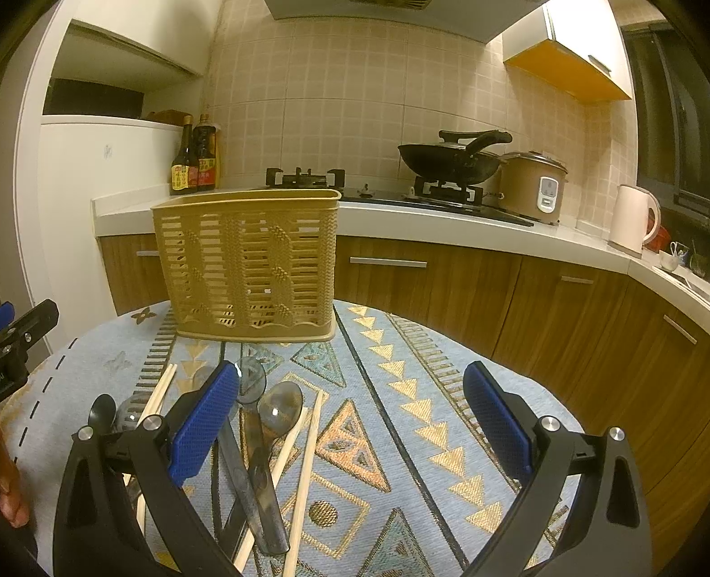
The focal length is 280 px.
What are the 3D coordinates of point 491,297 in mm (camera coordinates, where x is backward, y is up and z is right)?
(-559, -18, 300)

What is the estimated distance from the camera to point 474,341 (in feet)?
1.993

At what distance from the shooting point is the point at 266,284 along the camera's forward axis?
0.251m

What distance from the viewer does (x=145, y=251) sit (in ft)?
1.564

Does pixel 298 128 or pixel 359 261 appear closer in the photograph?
pixel 359 261

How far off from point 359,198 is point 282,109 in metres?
0.653

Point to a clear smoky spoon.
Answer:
(276,414)

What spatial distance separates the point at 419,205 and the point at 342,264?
203 mm

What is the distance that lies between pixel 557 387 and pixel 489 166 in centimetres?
73.5

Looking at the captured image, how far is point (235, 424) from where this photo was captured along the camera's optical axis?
179 millimetres

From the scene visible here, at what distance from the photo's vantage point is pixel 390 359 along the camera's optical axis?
266 millimetres

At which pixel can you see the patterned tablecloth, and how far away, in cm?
(400, 429), 18.9 cm

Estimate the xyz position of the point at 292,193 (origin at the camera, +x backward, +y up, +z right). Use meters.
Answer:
(-0.277, 0.100, -0.066)

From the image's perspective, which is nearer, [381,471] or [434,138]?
[381,471]

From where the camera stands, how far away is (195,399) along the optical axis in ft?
0.249

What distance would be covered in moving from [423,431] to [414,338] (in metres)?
0.123

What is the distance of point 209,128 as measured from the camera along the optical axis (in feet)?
2.540

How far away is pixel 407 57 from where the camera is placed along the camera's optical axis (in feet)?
2.578

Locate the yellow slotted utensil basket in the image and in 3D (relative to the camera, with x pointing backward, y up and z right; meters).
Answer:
[249,263], at (-0.238, 0.023, -0.096)

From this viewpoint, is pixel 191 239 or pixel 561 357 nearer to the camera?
pixel 191 239
